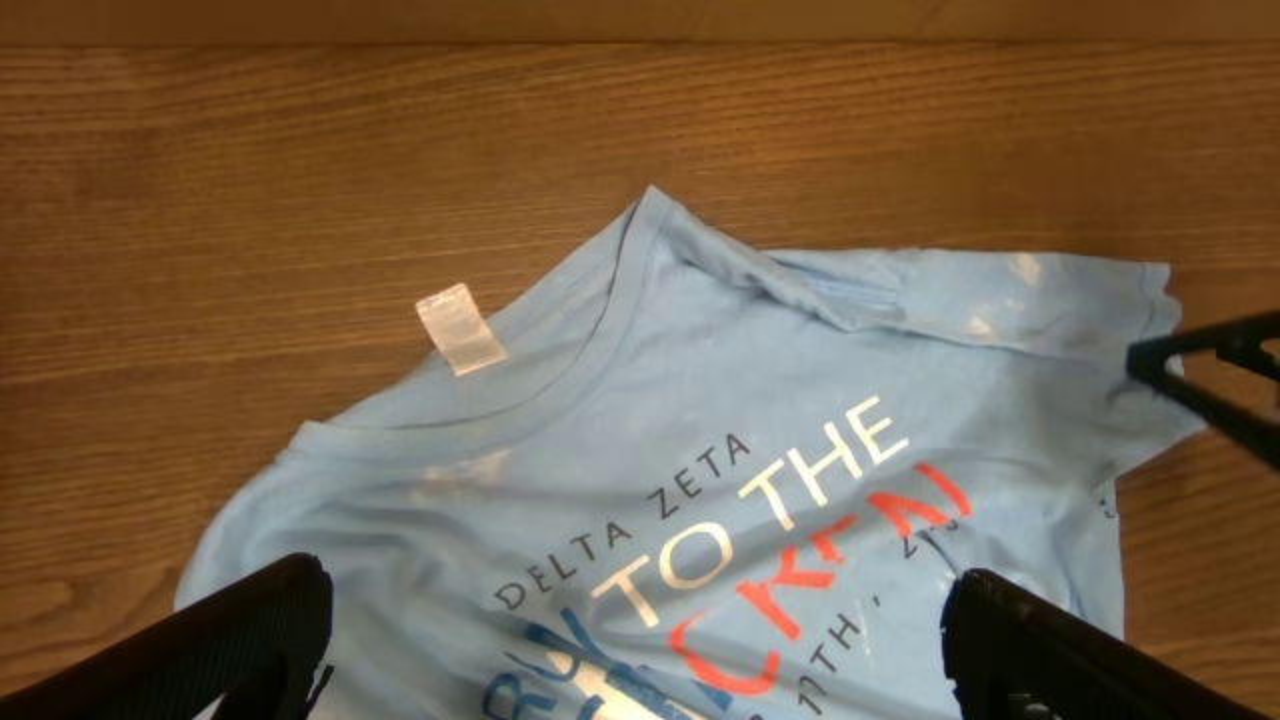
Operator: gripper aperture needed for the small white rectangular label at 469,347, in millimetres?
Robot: Approximately 24 mm.
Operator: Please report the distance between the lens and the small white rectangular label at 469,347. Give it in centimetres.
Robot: I'd estimate 32.1 cm.
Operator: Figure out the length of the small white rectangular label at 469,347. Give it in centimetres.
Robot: 4.4 cm, roughly.
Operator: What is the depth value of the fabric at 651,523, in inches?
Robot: Roughly 12.5 in.
